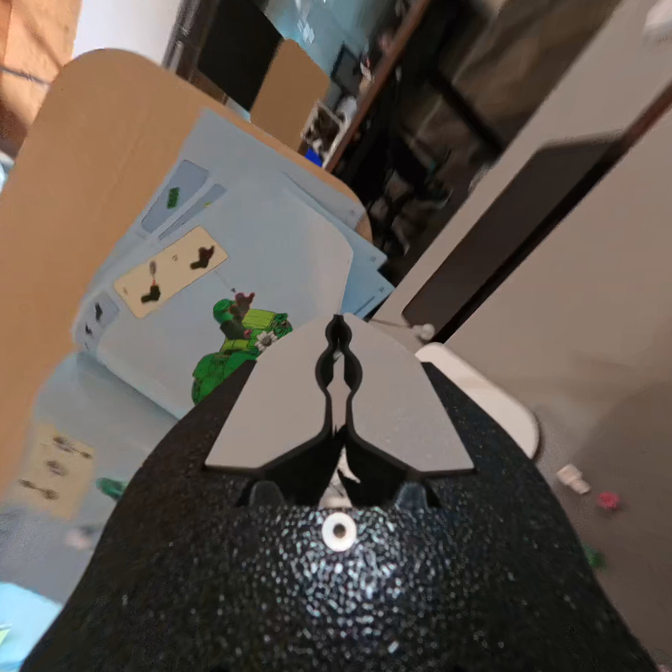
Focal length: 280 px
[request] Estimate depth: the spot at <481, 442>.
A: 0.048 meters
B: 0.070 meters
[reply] B
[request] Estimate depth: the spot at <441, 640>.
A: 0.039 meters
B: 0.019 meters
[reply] A
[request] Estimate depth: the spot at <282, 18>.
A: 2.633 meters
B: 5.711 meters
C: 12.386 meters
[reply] A
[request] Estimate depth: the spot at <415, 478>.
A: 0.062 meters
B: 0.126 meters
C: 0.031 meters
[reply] A
